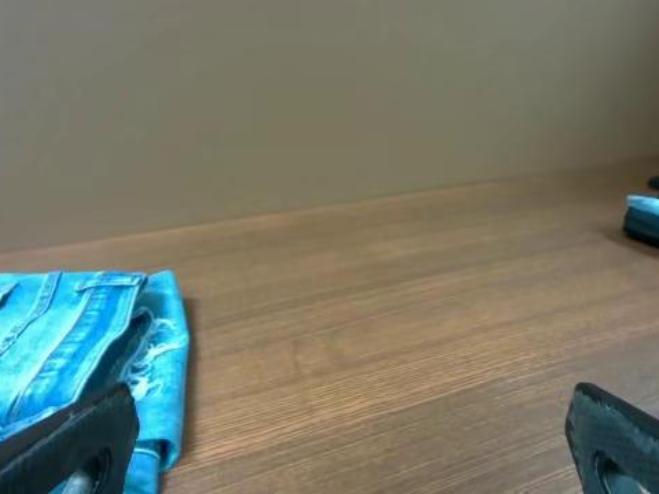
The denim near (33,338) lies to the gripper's left.
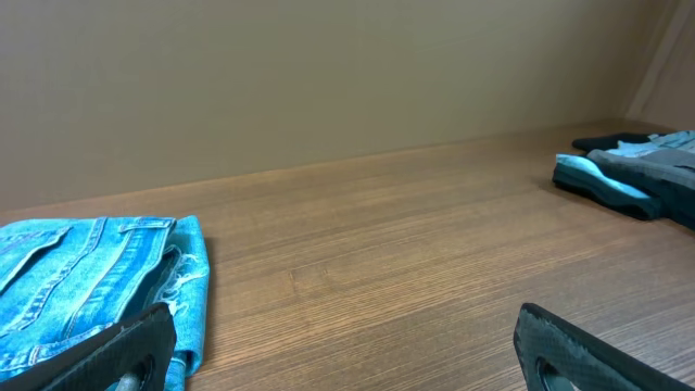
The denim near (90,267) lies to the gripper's left.
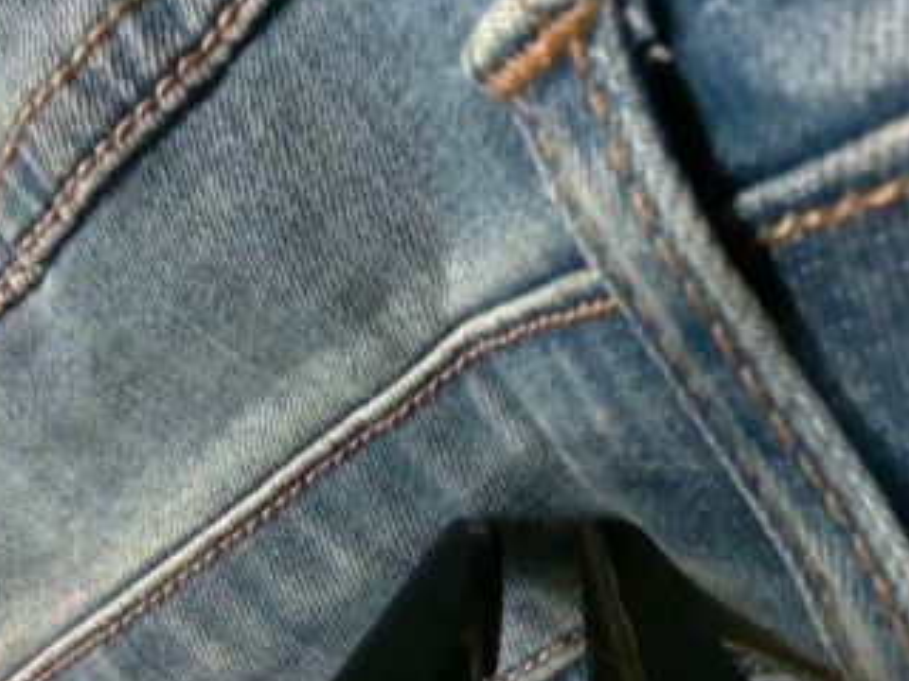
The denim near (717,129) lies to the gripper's right.
